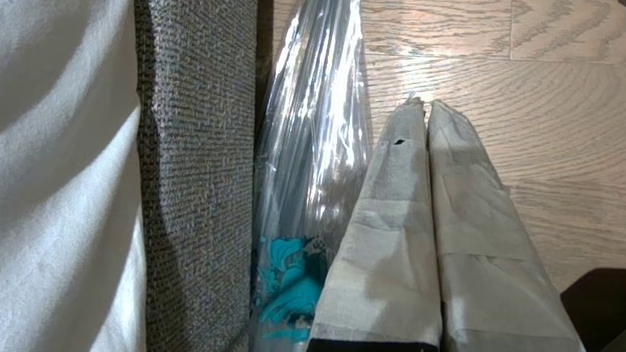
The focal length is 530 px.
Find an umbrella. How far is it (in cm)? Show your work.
Pixel: (314, 136)
Opposite edges: (265, 115), (369, 132)
Size in pixels = √((369 - 265)² + (132 - 115)²) = 105 px
Actual size ≈ 11.0 cm
Distance from the camera = focal length × actual size / size in pixels = 530 × 11.0 / 105 = 55.5 cm
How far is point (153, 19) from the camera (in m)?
0.275
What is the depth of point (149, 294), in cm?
27.3
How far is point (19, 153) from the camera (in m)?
0.176
